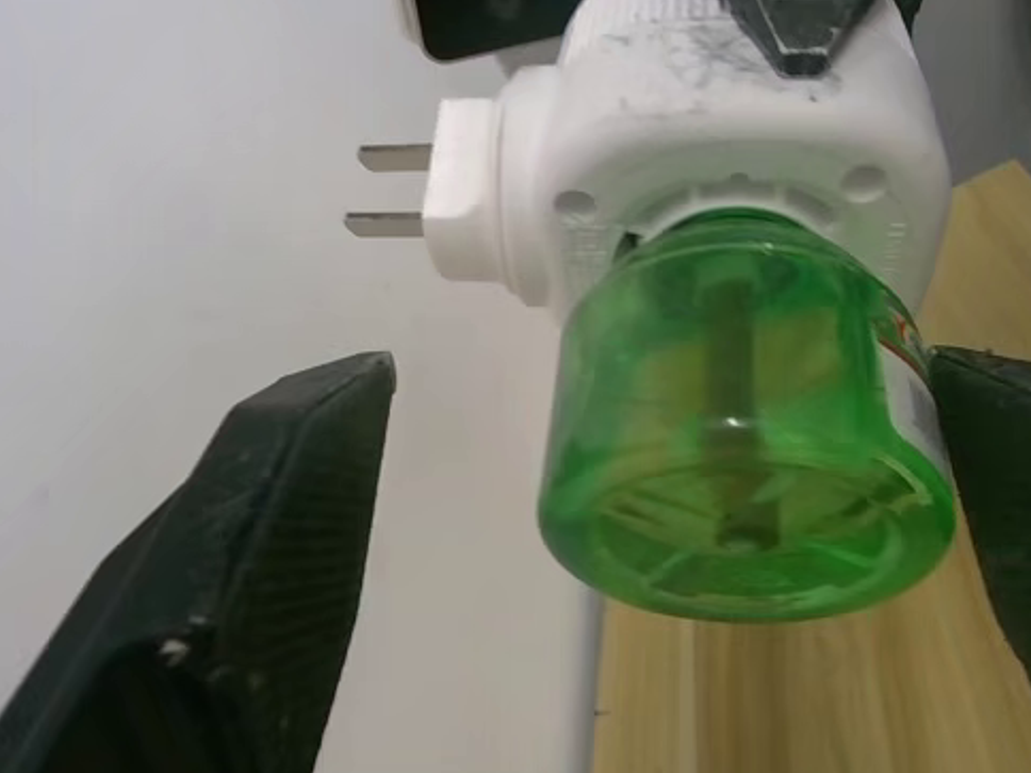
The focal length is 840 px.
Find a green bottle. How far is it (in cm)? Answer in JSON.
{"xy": [748, 467], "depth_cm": 8.3}
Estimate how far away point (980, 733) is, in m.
0.292
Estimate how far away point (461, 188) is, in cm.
11.5
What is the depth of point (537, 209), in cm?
10.6
